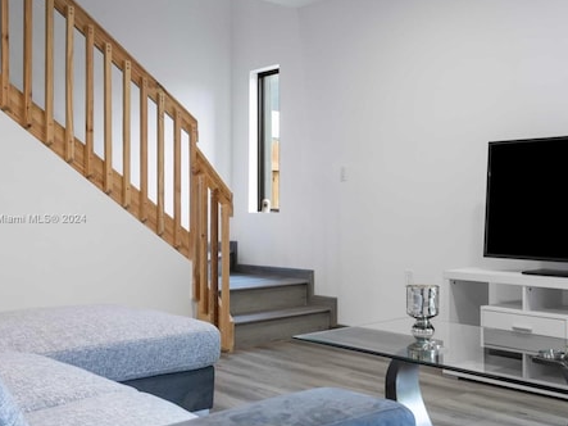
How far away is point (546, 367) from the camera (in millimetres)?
2301

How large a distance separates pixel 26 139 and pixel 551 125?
10.2 feet

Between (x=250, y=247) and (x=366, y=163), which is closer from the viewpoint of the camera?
(x=366, y=163)

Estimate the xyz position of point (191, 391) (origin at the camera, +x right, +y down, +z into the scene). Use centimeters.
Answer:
(-39, 76, 306)

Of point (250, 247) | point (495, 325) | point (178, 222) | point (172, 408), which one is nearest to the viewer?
point (172, 408)

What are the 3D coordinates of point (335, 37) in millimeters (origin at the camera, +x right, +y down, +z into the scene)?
(405, -1379, 5600)

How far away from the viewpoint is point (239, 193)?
6725 millimetres

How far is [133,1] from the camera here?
6247 millimetres

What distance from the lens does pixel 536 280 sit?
12.2ft

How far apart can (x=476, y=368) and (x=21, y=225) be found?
295 centimetres

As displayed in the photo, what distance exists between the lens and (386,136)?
516cm

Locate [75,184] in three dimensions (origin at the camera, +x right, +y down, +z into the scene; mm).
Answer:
(-1279, -177, 4466)

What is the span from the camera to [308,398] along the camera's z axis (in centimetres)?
140

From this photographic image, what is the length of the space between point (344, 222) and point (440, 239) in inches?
37.7

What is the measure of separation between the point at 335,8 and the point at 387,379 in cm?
367

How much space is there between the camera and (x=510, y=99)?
4.35m

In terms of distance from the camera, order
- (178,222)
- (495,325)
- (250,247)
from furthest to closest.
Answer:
(250,247), (178,222), (495,325)

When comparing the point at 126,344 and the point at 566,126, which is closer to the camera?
the point at 126,344

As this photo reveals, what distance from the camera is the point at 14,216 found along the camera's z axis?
4228 mm

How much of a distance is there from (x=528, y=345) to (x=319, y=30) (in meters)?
3.73

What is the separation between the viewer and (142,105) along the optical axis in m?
4.67

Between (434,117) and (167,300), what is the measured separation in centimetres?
219

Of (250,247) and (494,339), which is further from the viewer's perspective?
(250,247)
